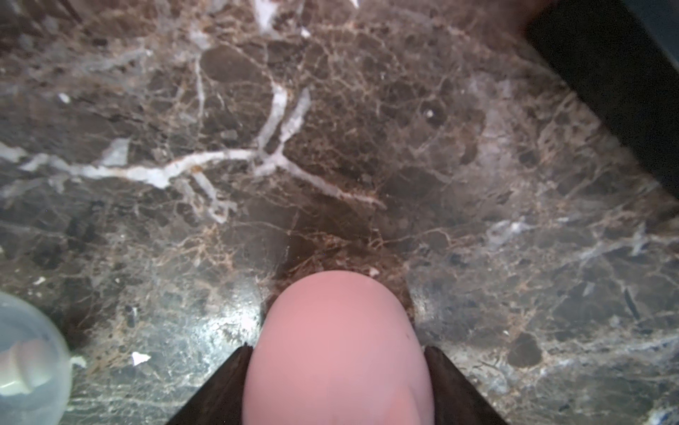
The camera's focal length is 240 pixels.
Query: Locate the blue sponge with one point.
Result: This image doesn't seem to have a blue sponge in it.
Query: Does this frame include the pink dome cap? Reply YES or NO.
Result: YES
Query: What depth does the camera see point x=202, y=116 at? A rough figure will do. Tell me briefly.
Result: The z-distance from the camera to point x=202, y=116 is 9 cm.
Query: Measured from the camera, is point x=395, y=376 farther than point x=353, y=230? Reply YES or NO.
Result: NO
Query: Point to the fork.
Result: I don't see any fork in this image.
